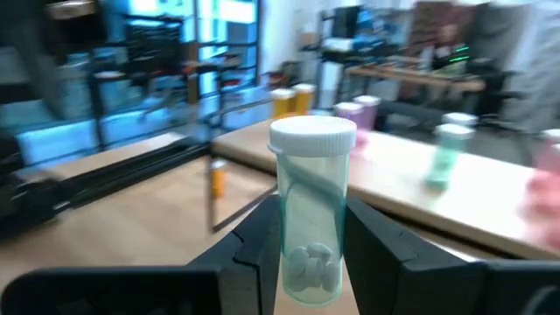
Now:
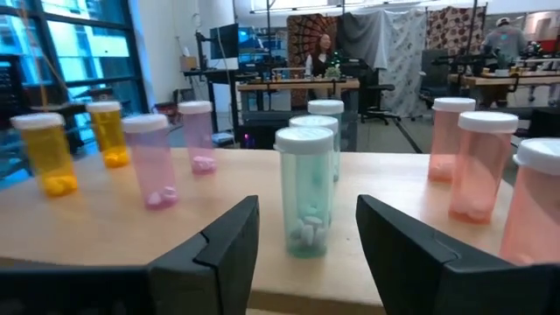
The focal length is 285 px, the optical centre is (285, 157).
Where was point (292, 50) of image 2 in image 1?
[411, 38]
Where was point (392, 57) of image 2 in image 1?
[536, 60]
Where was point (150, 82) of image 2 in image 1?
[266, 50]
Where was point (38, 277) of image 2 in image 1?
on the gripper
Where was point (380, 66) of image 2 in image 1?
[516, 70]
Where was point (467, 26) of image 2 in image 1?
out of view
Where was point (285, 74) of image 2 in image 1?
[400, 64]
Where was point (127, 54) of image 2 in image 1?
[251, 22]
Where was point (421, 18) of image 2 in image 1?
out of view
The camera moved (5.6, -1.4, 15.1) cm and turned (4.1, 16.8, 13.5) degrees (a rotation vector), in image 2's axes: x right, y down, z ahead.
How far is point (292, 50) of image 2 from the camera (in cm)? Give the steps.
Same point in image 1: (411, 38)
Lens distortion: small
Corrected for the turn = (411, 38) rotated by (-4.1, -16.8, -13.5) degrees = (294, 54)
Parallax in y = 54 − 50 = 4 px, too small to triangulate
Depth ≈ 483.4 cm
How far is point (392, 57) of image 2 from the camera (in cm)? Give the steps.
Same point in image 1: (536, 60)
Lens distortion: small
Corrected for the turn = (536, 60) rotated by (-4.1, -16.8, -13.5) degrees = (392, 60)
Parallax in y = 60 − 57 = 3 px, too small to triangulate
Depth ≈ 469.3 cm
